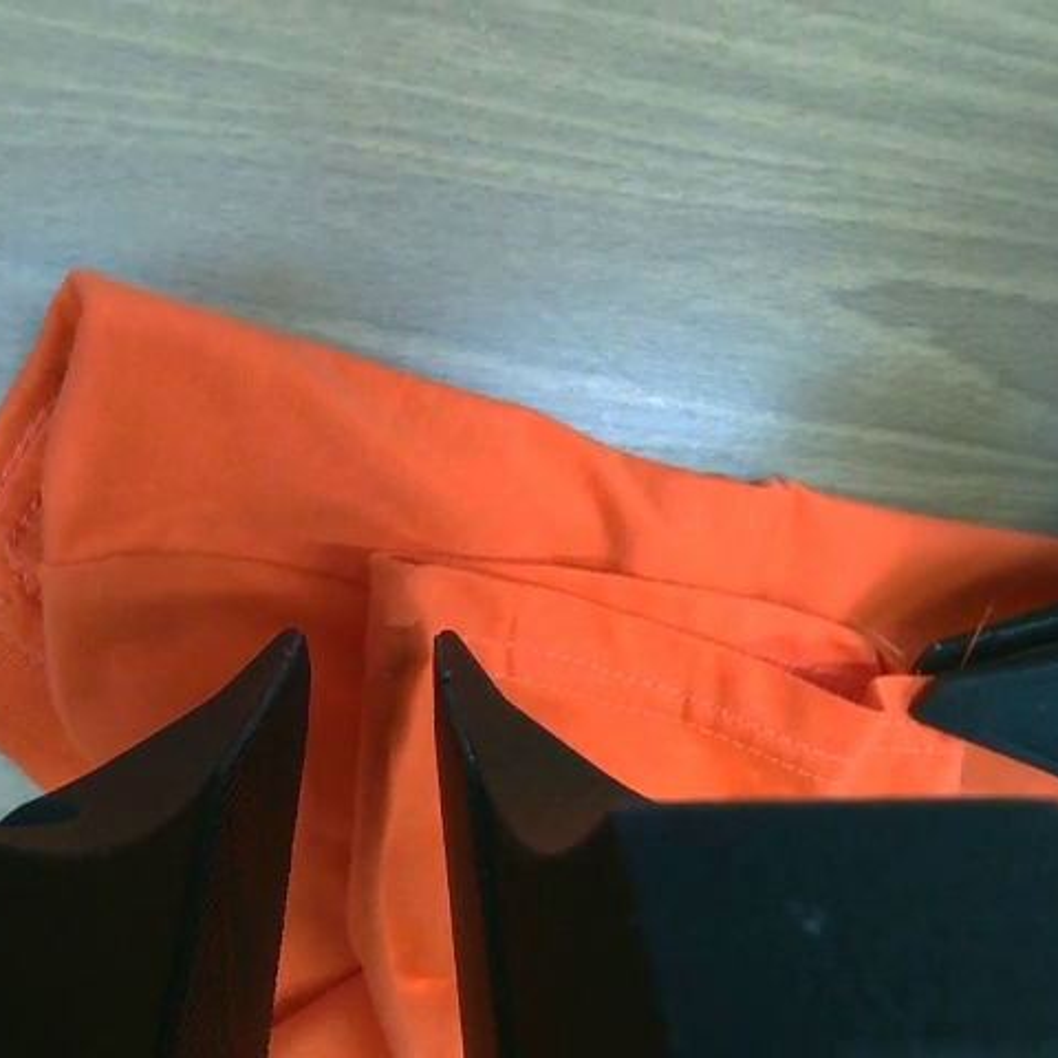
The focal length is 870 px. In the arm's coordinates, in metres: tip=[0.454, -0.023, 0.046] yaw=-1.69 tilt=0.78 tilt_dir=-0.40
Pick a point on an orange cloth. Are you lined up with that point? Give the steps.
Orange cloth: at (199, 483)
Where the gripper would land if lowered vertically: (355, 636)
Error right in the picture: about -0.027 m
Error up in the picture: about 0.028 m
Picture right, in the arm's axes = (cos(yaw), sin(yaw)) = (cos(-1.69), sin(-1.69)) = (-0.119, -0.993)
Picture up, in the arm's axes = (-sin(yaw), cos(yaw)) = (0.993, -0.119)
Move = error right * picture right + error up * picture up = -0.027 * (-0.119, -0.993) + 0.028 * (0.993, -0.119) = (0.031, 0.023) m
Target = tip + move = (0.454, -0.023) + (0.031, 0.023) = (0.485, 0.000) m
Length of the move = sqrt(0.031^2 + 0.023^2) = 0.039 m
Lined up (within 0.02 m)? 0.039 >= 0.02, so no
